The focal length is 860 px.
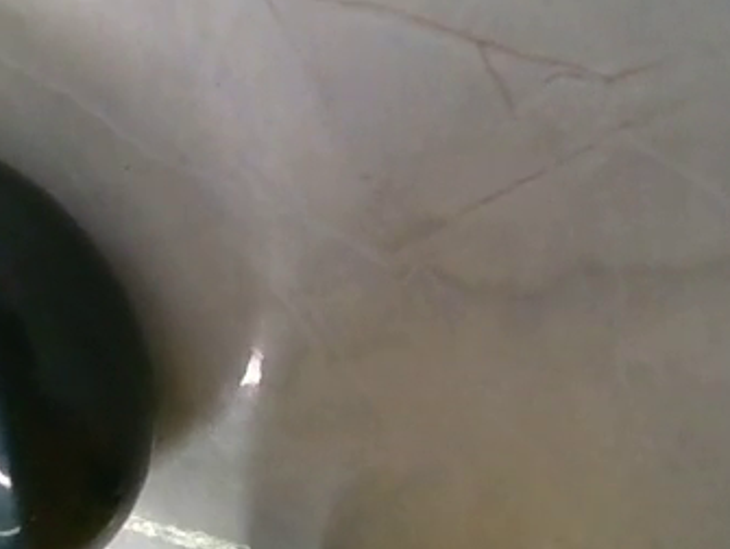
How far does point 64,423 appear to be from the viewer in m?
0.071

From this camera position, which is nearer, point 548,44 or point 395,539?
point 548,44

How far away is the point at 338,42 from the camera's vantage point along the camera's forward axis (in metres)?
0.066

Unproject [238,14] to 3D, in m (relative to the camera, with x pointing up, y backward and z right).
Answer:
(0.021, -0.067, -0.010)

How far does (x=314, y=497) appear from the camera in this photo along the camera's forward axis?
3.37 inches

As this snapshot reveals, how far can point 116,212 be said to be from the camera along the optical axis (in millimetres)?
79

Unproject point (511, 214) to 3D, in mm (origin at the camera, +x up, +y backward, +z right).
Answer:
(5, -67, 11)

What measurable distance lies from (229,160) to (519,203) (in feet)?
0.080

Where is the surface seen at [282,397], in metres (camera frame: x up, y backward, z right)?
(-0.012, -0.082, -0.008)

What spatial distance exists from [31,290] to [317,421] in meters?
0.029

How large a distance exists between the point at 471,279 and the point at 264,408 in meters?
0.026

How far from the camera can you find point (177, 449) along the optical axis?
0.090m

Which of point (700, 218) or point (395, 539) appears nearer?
point (700, 218)

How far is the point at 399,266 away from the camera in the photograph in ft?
0.235

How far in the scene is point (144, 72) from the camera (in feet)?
0.236

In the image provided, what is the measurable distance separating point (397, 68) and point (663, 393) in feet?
0.106

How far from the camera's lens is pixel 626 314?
0.067 metres

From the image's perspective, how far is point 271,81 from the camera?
0.069 meters

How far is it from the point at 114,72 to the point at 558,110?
0.037m
